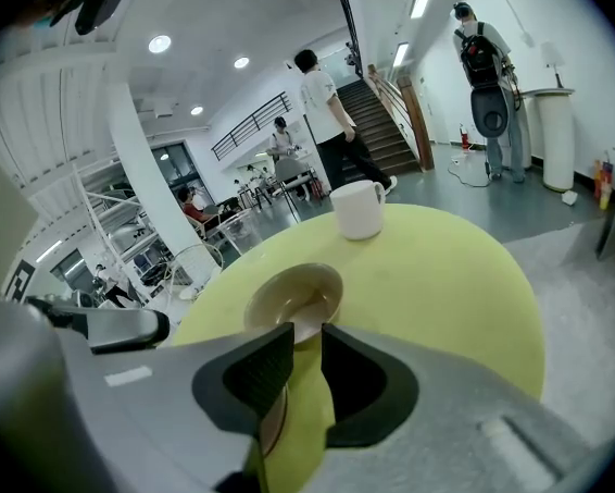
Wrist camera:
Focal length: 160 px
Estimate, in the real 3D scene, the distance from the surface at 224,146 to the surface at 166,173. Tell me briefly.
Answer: About 232.8 centimetres apart.
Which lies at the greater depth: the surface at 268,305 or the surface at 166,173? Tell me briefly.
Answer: The surface at 166,173, I'd say.
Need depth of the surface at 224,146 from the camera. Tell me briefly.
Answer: Its depth is about 528.6 centimetres.
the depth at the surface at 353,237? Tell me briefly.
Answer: It's 30.6 centimetres away.
